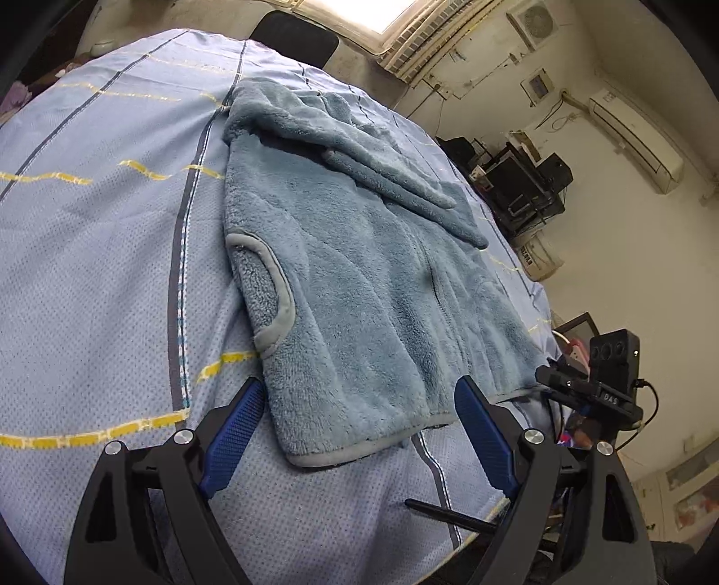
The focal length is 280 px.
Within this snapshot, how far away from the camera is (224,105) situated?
21.0 cm

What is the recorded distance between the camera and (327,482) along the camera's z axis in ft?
0.334

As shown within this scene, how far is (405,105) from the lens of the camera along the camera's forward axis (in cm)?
134.7

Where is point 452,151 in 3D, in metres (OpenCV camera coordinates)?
(0.585, -0.978, 1.497)

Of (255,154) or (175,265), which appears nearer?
(175,265)

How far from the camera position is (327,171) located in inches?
9.00

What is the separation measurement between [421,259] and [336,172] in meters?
0.113

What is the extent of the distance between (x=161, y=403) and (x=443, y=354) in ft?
0.558

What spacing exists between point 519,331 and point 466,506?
8.23 inches

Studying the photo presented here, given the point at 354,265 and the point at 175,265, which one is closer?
the point at 175,265

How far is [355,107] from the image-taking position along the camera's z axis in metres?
0.514

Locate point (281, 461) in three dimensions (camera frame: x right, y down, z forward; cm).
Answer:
(-3.2, 6.3, 9.6)

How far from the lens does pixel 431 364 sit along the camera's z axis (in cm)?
16.3

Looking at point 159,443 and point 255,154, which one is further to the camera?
point 255,154

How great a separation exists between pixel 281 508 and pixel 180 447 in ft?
0.161

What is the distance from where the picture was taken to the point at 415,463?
13.3 centimetres

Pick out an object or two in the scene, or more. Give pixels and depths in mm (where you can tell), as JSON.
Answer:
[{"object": "light blue bedsheet", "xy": [90, 279]}, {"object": "air conditioner", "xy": [637, 134]}, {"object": "blue-grey fleece jacket", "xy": [359, 288], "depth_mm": 166}]

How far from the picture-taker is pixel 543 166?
1372mm
